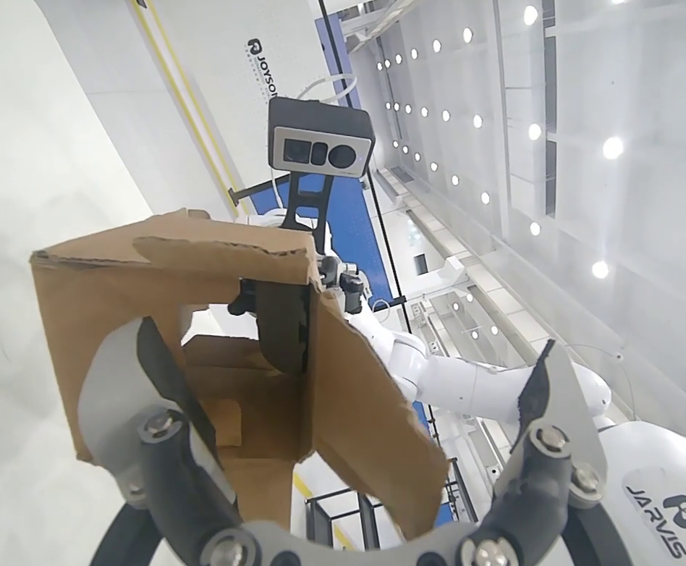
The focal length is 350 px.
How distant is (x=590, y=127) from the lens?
3.816m

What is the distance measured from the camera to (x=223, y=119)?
2.659 metres

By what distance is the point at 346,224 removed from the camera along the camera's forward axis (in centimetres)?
308.3

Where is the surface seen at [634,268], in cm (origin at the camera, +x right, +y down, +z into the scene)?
(334.5, -18.7, 373.3)

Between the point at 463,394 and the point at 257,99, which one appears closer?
the point at 463,394

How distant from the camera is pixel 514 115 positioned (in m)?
4.975

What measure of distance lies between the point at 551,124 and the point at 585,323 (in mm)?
2709

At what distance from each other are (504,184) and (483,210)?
0.868 meters

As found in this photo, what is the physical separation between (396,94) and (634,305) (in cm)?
562.5

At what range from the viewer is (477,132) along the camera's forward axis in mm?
5796

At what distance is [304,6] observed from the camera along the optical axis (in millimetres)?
2393

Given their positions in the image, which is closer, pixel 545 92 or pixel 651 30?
pixel 651 30

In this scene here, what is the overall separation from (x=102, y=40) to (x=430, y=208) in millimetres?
6361

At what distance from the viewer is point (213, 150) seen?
2.759 metres

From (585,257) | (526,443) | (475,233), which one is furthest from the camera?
(475,233)

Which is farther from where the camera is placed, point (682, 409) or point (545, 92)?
point (545, 92)

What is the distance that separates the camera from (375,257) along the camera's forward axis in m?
3.249

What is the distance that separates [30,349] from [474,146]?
21.946ft

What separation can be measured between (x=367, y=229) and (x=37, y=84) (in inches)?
109.81

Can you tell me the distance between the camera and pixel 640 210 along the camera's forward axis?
3.505 m

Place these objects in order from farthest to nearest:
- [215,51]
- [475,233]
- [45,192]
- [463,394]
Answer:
1. [475,233]
2. [215,51]
3. [463,394]
4. [45,192]

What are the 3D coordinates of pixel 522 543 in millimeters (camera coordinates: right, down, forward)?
(31, 46, 53)

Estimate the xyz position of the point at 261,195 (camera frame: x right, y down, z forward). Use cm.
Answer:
(-65.9, -70.8, 294.6)
